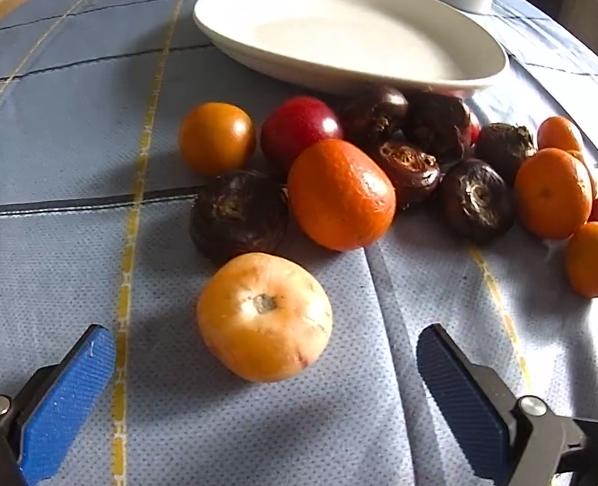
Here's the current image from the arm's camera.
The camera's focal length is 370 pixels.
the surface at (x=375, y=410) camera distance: 0.120 meters
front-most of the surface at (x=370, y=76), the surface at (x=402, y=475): The surface at (x=402, y=475)
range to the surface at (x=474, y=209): 0.157 meters
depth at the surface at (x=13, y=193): 0.162 meters
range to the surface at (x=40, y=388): 0.067 meters
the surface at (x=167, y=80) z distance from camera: 0.231 meters
